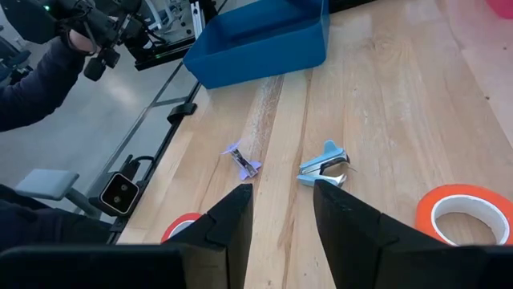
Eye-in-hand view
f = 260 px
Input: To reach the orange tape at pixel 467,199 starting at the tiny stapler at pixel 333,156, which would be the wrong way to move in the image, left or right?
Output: Left
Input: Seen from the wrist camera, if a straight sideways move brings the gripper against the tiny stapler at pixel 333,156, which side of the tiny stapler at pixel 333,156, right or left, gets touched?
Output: Left
